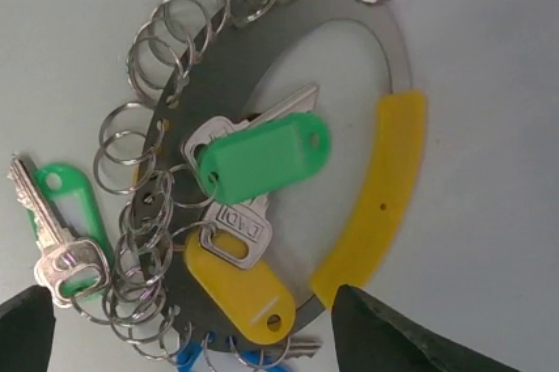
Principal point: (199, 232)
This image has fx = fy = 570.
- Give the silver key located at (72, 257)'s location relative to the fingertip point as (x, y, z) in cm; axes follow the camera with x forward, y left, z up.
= (4.5, 4.2, 0.9)
